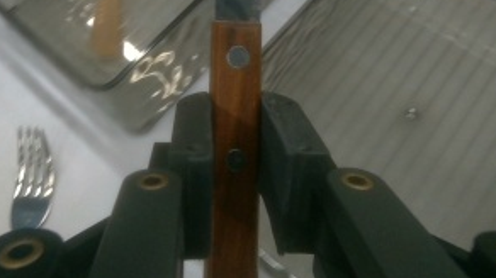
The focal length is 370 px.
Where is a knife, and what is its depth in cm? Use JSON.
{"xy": [235, 53], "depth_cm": 8.2}
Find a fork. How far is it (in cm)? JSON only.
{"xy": [36, 175], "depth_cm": 23.0}
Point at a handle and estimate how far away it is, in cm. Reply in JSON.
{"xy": [106, 38], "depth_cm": 26.0}
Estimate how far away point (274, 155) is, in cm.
7.7
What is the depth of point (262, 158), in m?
0.084
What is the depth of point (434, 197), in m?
0.210
